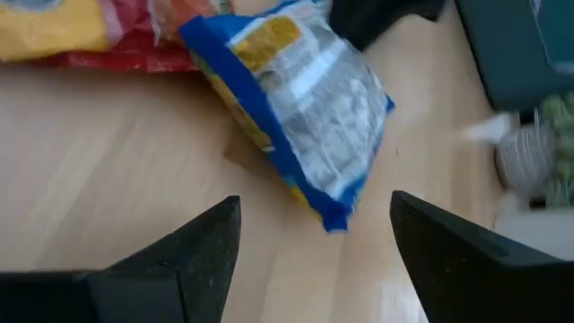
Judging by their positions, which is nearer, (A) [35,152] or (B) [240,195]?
(A) [35,152]

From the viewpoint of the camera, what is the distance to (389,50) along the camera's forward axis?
27.5 cm

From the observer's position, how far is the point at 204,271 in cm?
7.1

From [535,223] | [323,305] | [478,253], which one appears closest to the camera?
[478,253]

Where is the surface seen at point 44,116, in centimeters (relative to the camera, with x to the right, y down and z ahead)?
(-9.0, -1.7, 10.8)

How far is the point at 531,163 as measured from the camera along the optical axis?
0.34 m

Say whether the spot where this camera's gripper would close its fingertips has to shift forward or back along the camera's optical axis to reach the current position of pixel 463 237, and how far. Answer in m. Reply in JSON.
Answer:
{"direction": "back", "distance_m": 0.040}

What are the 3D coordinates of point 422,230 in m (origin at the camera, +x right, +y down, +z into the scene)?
(0.039, 0.019, 0.083)

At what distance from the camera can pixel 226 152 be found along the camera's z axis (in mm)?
150

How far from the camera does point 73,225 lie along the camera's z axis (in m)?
0.11

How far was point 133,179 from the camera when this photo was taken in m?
0.12

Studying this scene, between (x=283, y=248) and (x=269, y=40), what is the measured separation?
0.346ft

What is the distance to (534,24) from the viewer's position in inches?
13.91

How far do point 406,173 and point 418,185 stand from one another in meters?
0.02

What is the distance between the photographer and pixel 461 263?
0.225ft

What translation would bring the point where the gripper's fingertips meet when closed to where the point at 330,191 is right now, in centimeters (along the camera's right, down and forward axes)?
(1.1, -0.4, 3.4)

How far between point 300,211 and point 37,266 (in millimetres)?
118

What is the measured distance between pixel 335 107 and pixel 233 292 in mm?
107

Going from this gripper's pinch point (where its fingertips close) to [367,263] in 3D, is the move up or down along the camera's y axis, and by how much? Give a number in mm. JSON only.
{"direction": "down", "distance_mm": 49}

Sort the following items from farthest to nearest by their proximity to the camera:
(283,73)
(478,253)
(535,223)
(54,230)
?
(535,223) > (283,73) > (54,230) > (478,253)

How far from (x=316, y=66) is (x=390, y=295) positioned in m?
0.16

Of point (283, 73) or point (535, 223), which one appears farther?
point (535, 223)

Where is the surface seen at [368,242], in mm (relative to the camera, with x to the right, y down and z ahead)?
(56, 55, 201)

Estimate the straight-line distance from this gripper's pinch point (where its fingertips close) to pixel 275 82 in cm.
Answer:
6.2

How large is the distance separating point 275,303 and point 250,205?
5.2 cm

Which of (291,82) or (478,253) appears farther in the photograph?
(291,82)

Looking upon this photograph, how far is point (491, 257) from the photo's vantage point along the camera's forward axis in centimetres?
6.1
